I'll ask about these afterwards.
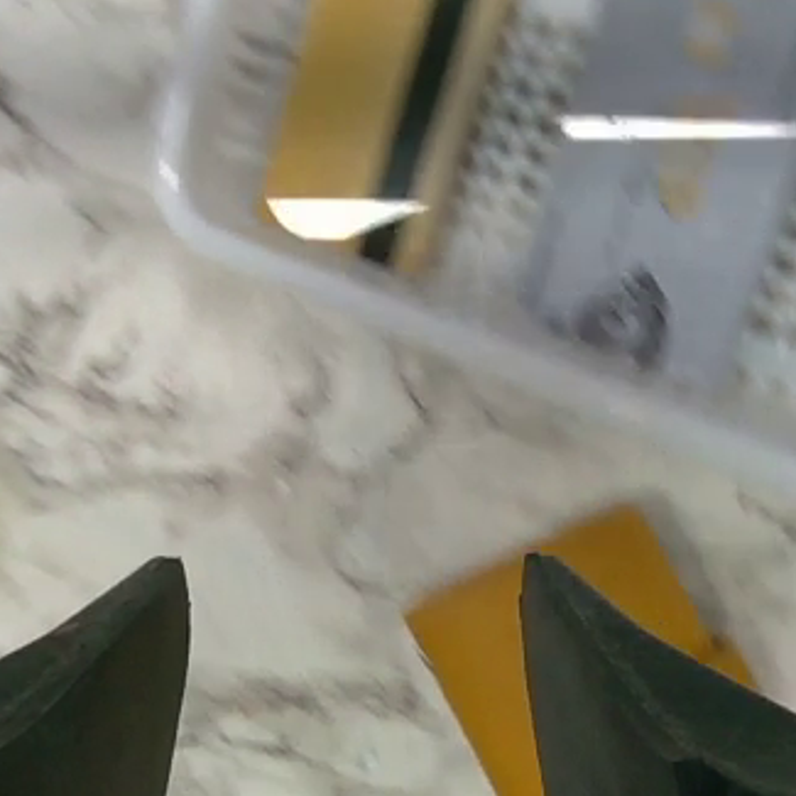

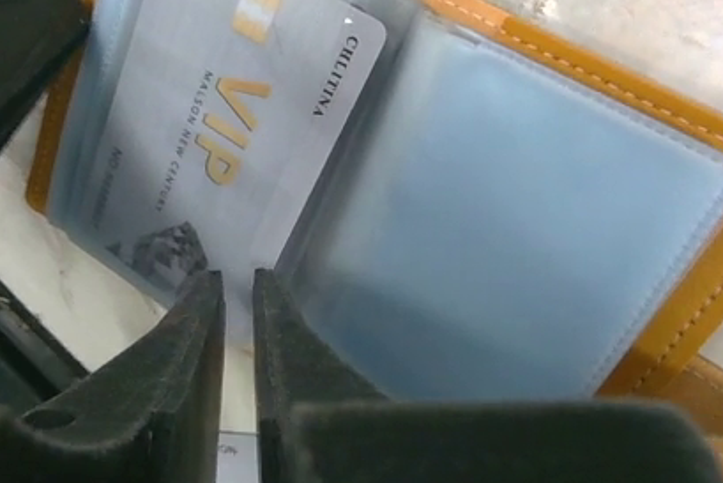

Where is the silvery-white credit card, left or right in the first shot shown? right
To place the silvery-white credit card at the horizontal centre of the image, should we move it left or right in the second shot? right
